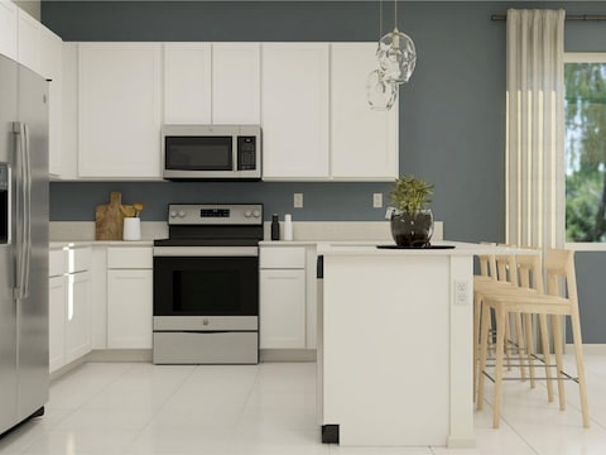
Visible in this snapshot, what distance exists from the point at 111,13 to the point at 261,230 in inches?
82.5

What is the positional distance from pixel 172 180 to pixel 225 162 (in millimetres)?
473

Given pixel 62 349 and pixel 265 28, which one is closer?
pixel 62 349

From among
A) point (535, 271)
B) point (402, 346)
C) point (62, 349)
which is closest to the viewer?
point (402, 346)

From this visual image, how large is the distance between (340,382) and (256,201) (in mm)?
2899

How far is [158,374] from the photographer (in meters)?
5.17

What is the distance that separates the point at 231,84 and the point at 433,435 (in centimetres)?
328

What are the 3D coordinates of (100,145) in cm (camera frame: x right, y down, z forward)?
(-152, -61, 576)

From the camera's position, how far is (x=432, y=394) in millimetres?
3385

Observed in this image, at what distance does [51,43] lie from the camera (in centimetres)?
540

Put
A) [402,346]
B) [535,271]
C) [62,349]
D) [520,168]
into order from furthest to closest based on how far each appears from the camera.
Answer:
[520,168], [62,349], [535,271], [402,346]

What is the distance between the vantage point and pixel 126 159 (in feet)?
18.9

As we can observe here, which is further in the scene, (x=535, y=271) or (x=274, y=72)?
(x=274, y=72)

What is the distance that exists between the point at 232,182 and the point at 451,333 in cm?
308

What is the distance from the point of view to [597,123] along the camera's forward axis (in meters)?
6.12

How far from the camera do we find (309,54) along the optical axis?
5720 millimetres

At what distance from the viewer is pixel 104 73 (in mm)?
5755

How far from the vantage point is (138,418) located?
3955 millimetres

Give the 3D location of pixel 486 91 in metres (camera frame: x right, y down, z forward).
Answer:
(1.47, -1.09, 6.07)

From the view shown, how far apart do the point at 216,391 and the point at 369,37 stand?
3090 mm

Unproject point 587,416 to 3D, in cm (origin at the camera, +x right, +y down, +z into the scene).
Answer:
(140, 93, 370)

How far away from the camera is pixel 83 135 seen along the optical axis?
575 centimetres

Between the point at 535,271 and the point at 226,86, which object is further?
the point at 226,86
